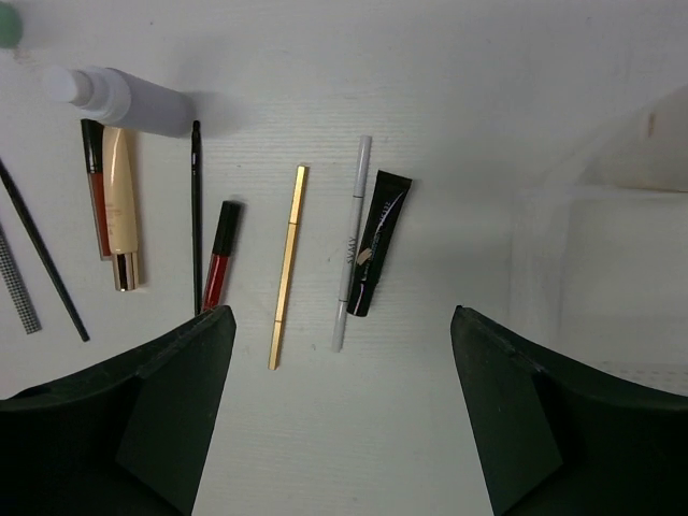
### To slide the bottle seen at x=111, y=97 away from the centre of the photo, which side of it should I push, left or right?
right

### If the arm carries something sideways from the bottle seen at x=111, y=97 to the black tube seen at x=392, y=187, which direction does it move across the picture, left or right?
right

